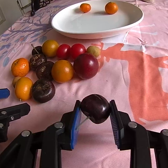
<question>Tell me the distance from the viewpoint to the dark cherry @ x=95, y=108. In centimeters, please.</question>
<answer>Estimated at 10.1 centimetres.</answer>
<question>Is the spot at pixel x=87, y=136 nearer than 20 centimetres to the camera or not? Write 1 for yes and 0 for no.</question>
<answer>1</answer>
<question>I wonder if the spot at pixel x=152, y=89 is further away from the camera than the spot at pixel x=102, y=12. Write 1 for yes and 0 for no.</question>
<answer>0</answer>
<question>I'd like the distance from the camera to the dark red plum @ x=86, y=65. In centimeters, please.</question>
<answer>Depth: 16.2 centimetres.</answer>
